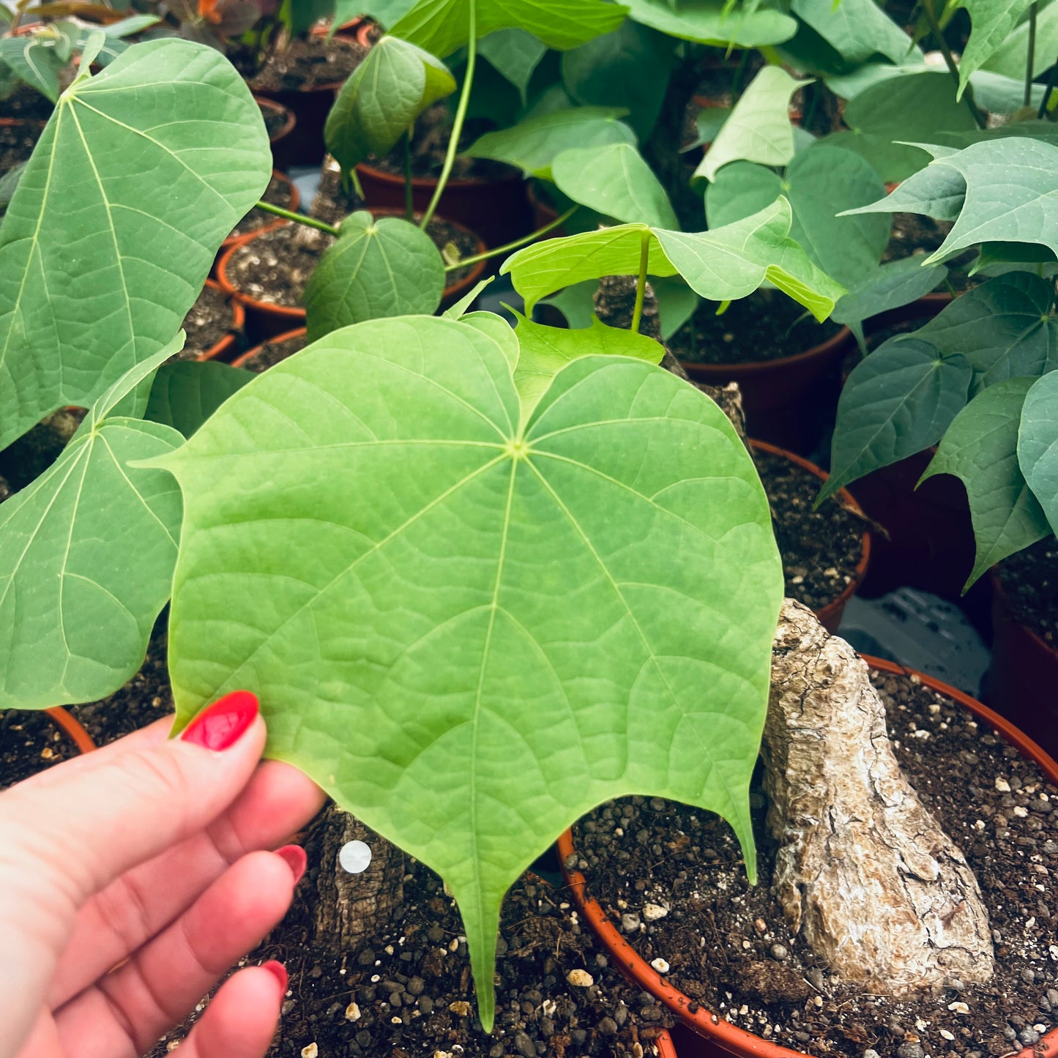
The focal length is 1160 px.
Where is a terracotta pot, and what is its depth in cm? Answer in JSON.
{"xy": [295, 315], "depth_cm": 56.0}
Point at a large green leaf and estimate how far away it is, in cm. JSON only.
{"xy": [482, 592], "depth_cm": 27.0}
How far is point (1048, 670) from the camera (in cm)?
41.2
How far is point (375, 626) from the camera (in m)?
0.268
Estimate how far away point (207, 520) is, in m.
0.267
